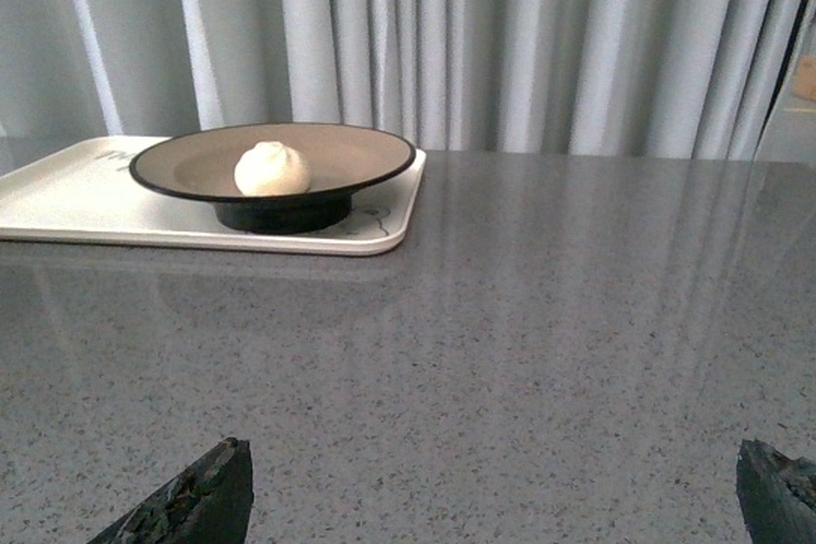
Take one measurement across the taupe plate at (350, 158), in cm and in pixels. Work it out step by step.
True span ~ 18.3 cm
Opposite edges: (134, 178), (389, 178)
Span in the image = 389 - 134 = 255 px
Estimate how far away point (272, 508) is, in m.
0.234
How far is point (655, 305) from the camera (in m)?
0.384
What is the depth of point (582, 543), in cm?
22.2
